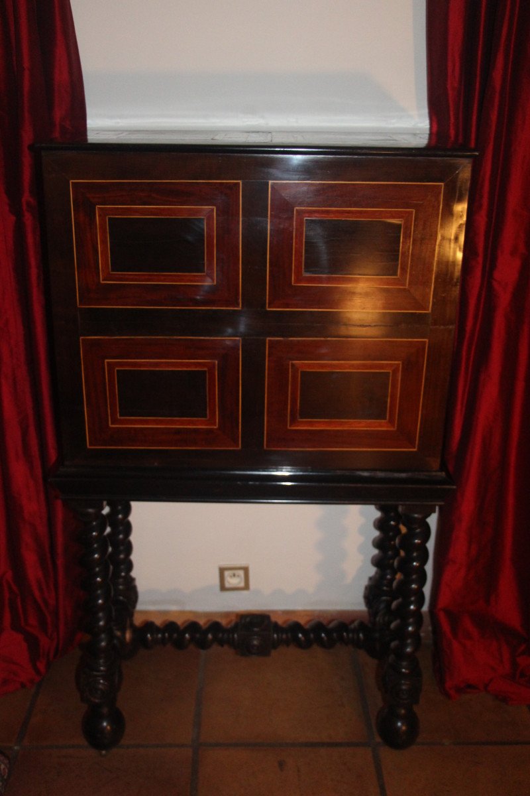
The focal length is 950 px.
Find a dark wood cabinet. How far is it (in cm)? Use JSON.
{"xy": [255, 363], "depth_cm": 189.3}
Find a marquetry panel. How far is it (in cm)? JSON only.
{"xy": [352, 245], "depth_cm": 184.7}
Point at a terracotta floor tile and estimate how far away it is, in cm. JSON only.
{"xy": [138, 699], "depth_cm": 237.0}
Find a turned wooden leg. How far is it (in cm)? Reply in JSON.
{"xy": [100, 634], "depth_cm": 215.9}
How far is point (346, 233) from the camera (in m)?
1.84
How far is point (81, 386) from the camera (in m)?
1.92
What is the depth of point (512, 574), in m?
2.31
